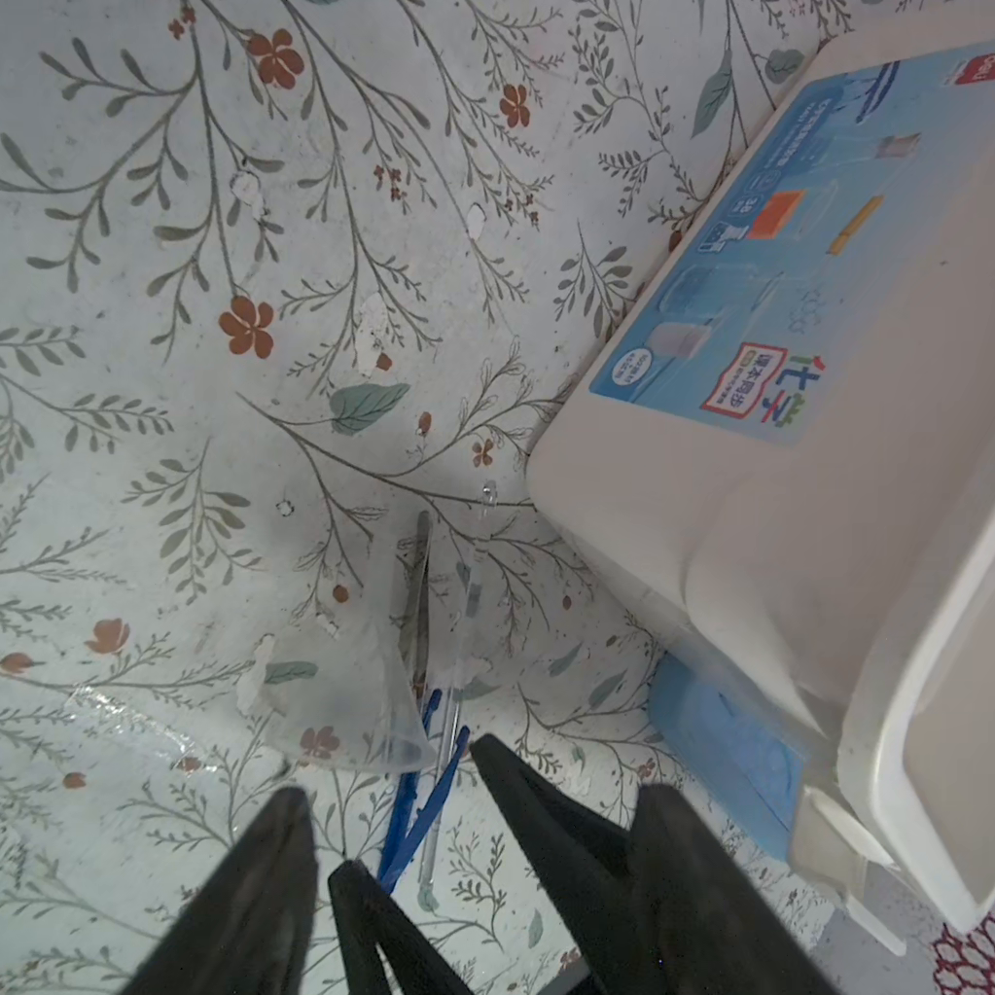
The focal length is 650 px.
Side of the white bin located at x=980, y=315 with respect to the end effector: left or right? right
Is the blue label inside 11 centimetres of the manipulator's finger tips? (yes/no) No.
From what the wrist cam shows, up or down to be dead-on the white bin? up
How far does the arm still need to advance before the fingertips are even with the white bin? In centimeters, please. 11.7
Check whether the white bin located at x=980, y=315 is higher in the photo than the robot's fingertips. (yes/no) Yes.
